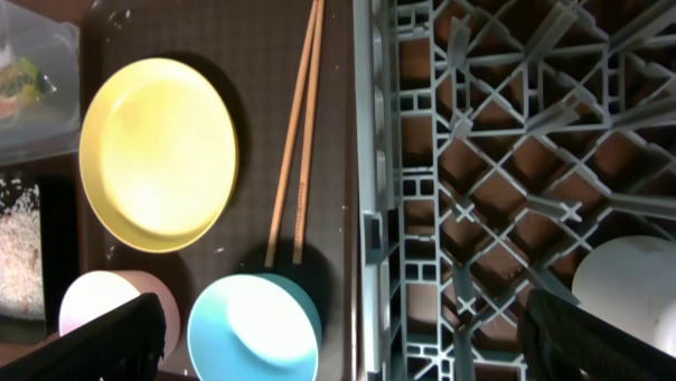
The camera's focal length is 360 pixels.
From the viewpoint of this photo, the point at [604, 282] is 221 mm away.
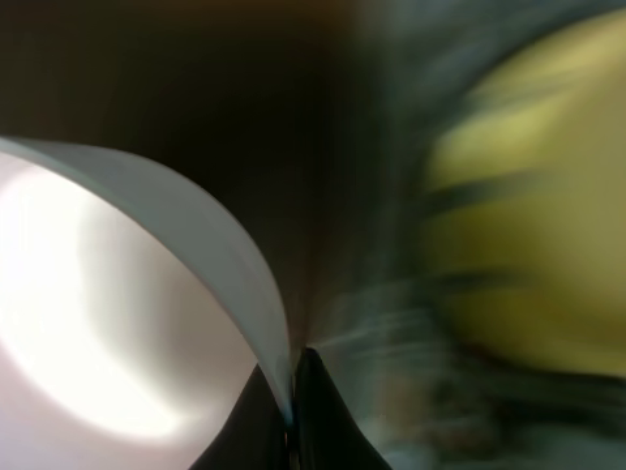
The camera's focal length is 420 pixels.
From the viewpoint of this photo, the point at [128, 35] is 293 mm away.
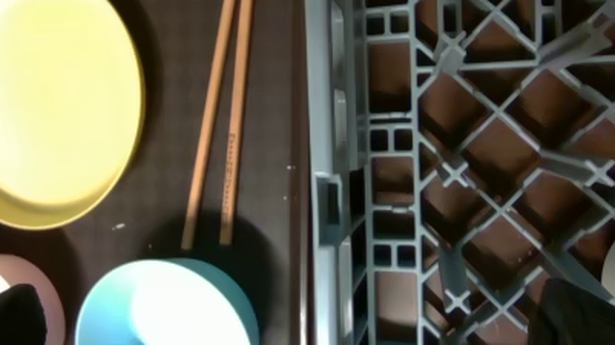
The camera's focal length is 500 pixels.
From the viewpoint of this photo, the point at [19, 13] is 347 mm away.
